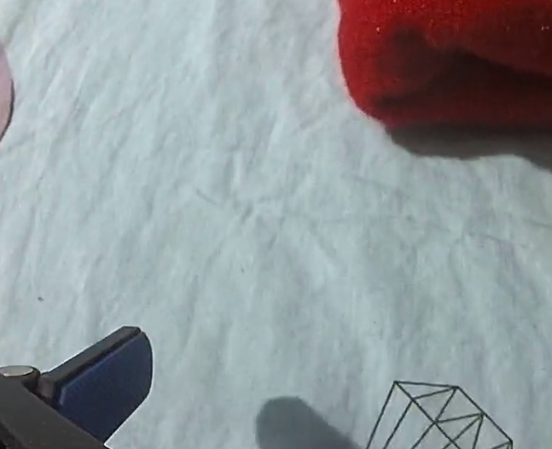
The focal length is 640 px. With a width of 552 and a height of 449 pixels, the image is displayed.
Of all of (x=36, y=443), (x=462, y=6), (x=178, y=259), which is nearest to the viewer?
(x=36, y=443)

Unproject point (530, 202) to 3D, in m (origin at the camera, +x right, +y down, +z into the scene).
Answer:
(0.096, -0.008, 0.228)

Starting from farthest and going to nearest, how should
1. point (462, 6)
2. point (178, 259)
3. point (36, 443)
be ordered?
point (178, 259) → point (462, 6) → point (36, 443)

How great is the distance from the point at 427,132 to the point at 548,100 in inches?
1.92

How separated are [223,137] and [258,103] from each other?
21 millimetres

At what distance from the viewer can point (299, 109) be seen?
0.804 ft

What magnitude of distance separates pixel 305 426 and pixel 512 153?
13.4 centimetres

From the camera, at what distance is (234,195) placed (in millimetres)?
225

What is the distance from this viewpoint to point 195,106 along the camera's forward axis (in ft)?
0.799

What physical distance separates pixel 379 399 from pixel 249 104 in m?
0.121

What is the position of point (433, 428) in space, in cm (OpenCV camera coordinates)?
(4.7, 6.4, 18.7)

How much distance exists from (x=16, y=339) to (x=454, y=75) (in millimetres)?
172

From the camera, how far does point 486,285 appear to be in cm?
21.1

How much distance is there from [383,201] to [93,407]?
0.138 metres

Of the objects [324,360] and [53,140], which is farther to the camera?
[53,140]

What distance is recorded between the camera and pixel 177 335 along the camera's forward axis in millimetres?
199

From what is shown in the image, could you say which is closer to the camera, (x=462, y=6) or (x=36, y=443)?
(x=36, y=443)

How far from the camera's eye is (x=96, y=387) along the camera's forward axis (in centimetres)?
12.0

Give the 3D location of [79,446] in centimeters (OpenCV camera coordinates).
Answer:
(-2.7, 3.0, 8.0)

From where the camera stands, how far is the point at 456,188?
23.0 cm

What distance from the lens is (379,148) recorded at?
0.777ft

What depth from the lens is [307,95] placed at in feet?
0.816

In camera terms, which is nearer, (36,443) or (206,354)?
(36,443)
